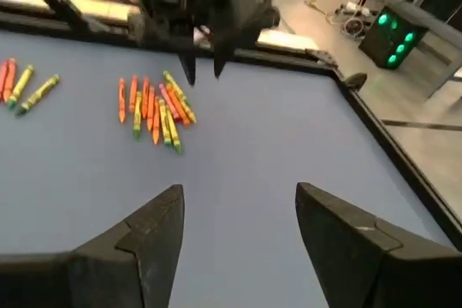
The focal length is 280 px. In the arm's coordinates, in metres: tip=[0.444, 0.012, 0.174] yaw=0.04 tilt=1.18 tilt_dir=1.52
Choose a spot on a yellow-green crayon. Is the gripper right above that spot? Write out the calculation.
Yellow-green crayon: at (26, 106)
Spot straight below the gripper: below the picture
Offset right in the picture ≈ -0.211 m
Offset up in the picture ≈ 0.219 m
Picture right, in the arm's axes = (cos(yaw), sin(yaw)) = (cos(0.04), sin(0.04)) = (0.999, 0.040)
Picture up, in the arm's axes = (-sin(yaw), cos(yaw)) = (-0.040, 0.999)
Move = offset right × picture right + offset up × picture up = -0.211 × (0.999, 0.040) + 0.219 × (-0.040, 0.999) = (-0.220, 0.210) m
New position = tip + move = (0.444, 0.012) + (-0.220, 0.210) = (0.224, 0.222) m
Length of the move = √((-0.220)² + 0.210²) = 0.304 m
Lined up (within 0.02 m)? 0.304 ≥ 0.02, so no
